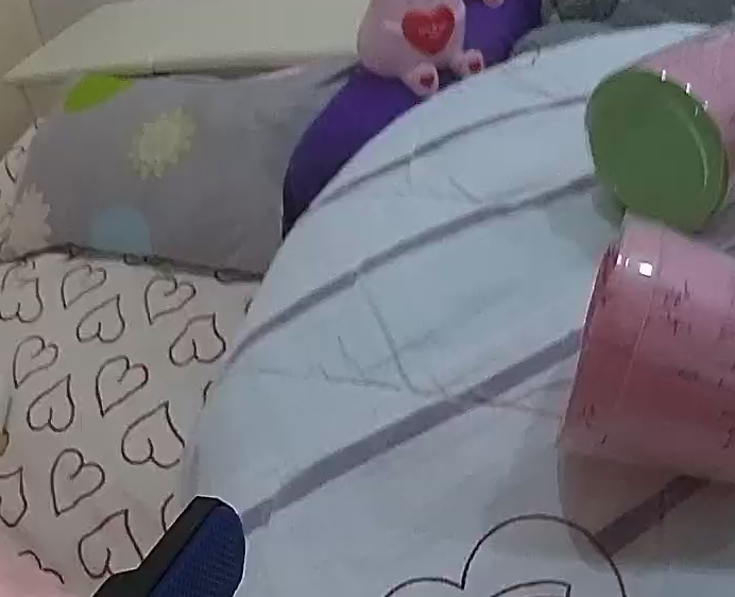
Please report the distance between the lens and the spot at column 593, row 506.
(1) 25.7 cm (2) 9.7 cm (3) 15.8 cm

3

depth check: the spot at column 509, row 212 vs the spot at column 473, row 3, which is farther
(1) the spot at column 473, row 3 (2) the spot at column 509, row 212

1

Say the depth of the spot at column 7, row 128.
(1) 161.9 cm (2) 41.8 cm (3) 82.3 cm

1

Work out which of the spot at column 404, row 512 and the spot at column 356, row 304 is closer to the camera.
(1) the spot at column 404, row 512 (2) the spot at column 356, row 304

1

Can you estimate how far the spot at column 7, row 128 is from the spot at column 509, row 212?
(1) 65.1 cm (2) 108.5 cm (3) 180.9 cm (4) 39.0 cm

3

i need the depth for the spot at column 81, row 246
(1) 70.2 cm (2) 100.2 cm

2

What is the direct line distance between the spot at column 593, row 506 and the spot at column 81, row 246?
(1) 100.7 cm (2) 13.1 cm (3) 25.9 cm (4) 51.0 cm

1

